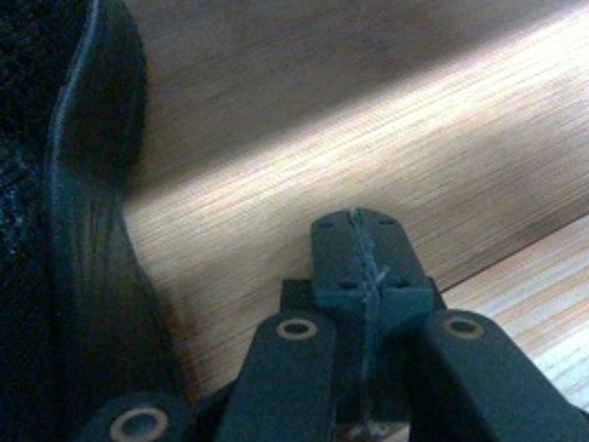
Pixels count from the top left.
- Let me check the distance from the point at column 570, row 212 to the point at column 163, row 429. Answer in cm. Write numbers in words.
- Eleven centimetres.
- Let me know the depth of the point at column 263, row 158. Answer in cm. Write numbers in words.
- Thirteen centimetres.
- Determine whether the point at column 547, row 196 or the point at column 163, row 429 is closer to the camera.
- The point at column 163, row 429.
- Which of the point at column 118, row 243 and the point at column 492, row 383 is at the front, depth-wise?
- The point at column 492, row 383.
